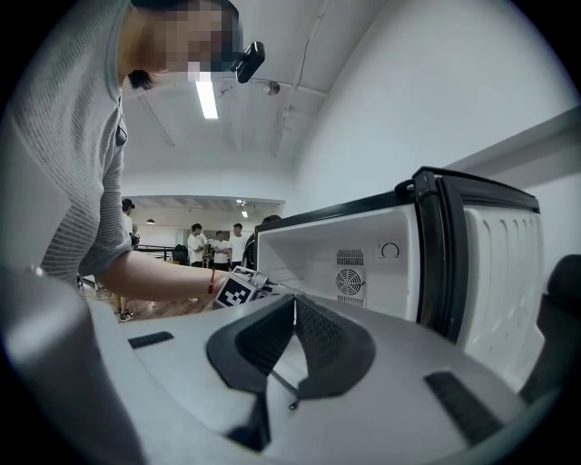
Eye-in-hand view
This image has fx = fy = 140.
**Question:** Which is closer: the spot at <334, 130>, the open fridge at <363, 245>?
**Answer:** The open fridge at <363, 245> is closest.

